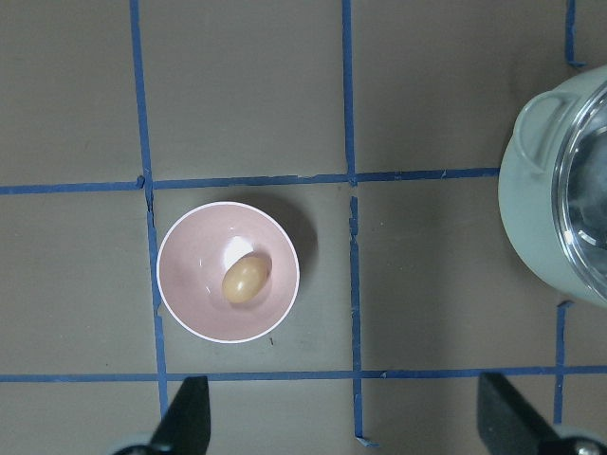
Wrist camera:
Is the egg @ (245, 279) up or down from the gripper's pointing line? Down.
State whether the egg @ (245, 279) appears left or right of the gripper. Left.
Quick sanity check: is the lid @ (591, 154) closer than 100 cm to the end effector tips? Yes.
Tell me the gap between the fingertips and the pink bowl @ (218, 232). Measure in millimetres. 364 mm.
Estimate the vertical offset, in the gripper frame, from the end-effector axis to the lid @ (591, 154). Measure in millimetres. Up 101 mm.
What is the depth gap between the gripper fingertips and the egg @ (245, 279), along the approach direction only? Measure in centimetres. 32.8 cm.
